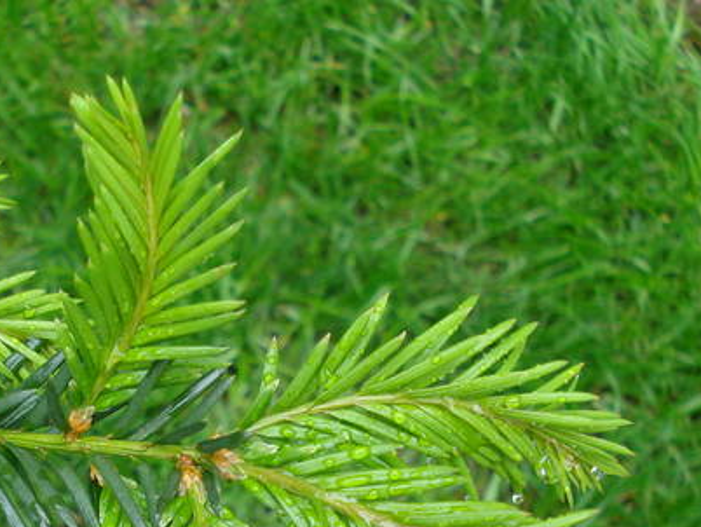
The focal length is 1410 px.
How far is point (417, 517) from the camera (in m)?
0.33
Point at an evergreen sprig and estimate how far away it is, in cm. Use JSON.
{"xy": [145, 253], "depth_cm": 30.6}
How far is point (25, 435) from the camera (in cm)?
34.4
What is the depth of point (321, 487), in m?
0.34
